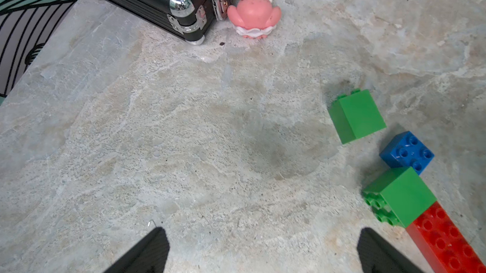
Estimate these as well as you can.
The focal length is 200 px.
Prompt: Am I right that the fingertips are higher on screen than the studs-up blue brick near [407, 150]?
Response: No.

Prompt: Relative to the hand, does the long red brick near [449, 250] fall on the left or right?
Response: Right, as far as I can tell.

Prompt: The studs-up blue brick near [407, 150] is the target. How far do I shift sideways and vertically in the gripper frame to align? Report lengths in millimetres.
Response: Shift 140 mm to the right and 25 mm down.

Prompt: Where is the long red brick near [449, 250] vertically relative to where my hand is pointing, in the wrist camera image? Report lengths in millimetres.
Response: Shift 87 mm down to line up.

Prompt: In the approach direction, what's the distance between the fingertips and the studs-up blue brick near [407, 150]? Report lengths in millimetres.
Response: Close to 99 mm.

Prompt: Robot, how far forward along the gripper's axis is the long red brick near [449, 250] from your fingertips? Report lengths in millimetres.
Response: Around 46 mm forward.

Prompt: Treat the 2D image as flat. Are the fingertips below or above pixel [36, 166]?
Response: The fingertips appear below pixel [36, 166] in the 2D image.

